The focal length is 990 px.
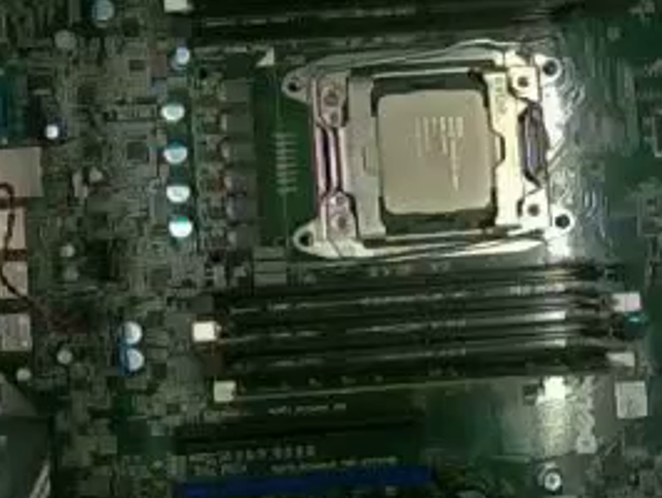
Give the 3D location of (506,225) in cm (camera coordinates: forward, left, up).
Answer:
(36.6, -6.2, 0.9)

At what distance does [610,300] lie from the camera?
14.30 inches

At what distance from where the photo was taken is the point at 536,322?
371 mm

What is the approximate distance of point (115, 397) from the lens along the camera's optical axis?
34.9cm

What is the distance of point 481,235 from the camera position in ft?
1.200

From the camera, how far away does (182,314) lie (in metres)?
0.351

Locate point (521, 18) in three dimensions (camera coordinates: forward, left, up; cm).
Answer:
(36.8, -6.9, 8.4)

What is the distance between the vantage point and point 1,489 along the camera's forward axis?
254 mm

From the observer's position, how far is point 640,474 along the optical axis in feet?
1.252

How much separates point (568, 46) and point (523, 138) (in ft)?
0.129

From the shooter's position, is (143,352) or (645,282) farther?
(645,282)

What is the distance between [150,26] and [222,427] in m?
0.146

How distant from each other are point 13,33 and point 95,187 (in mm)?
63

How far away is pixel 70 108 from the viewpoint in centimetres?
34.4

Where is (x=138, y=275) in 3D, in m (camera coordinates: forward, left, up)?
(0.349, 0.069, -0.009)

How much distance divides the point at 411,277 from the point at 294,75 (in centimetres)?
8.4

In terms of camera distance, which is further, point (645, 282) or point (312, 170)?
point (645, 282)

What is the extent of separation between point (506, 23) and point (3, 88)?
18.4 cm

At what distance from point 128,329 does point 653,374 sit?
0.192m

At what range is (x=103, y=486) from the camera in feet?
1.144
